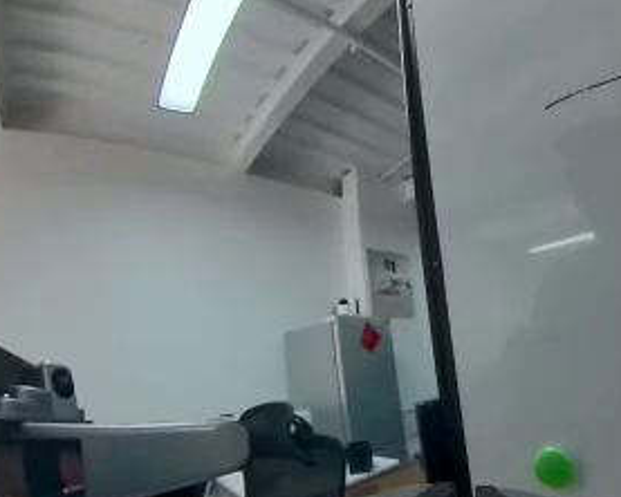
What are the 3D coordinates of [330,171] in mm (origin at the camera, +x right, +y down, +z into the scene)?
(181, -784, 3624)

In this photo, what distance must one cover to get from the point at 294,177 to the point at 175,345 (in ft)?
5.960

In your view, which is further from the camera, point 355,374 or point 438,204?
point 355,374

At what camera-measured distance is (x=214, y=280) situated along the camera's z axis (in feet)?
9.112

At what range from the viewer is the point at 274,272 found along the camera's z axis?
3.010 metres

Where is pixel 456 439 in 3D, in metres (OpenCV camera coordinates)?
(0.106, 0.154, 0.228)

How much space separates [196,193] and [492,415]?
3011mm

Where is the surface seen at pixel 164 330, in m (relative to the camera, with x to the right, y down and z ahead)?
(-1.044, 0.528, 2.505)

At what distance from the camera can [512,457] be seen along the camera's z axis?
183mm

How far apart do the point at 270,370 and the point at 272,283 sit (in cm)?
70.3

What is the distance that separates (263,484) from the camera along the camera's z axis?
1050 millimetres

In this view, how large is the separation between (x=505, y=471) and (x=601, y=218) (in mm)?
199

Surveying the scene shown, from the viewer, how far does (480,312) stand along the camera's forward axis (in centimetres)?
23.3

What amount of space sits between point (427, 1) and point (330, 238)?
3.001m

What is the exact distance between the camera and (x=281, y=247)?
3123mm

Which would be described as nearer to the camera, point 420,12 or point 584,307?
point 584,307

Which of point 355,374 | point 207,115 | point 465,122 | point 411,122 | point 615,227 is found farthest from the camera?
point 207,115

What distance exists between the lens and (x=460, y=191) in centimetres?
27.5

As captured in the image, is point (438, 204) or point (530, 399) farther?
point (438, 204)

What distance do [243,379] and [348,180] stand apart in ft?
6.934

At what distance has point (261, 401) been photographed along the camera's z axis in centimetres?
255.1

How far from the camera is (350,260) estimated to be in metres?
3.293

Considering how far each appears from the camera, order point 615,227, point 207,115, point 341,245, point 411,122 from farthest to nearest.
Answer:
1. point 341,245
2. point 207,115
3. point 411,122
4. point 615,227
